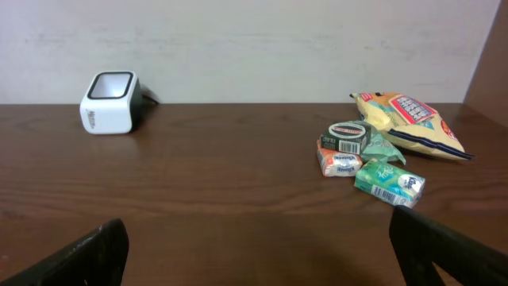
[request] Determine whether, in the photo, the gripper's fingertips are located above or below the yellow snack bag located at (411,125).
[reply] Below.
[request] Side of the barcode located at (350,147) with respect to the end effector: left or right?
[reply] Right.
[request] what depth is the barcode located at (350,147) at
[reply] 38.5 centimetres.
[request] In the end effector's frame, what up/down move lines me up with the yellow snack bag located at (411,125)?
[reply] Down by 7.0 centimetres.
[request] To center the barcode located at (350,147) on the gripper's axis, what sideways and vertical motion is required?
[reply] Right by 14.6 centimetres, then down by 9.6 centimetres.
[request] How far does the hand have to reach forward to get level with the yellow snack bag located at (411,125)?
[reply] 29.9 centimetres.
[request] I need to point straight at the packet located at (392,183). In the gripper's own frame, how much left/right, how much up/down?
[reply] Right by 17.9 centimetres, then down by 11.4 centimetres.
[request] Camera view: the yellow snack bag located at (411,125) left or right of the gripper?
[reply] Right.
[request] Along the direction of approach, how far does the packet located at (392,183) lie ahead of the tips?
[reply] 20.5 centimetres.
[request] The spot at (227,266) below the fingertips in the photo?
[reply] Yes.
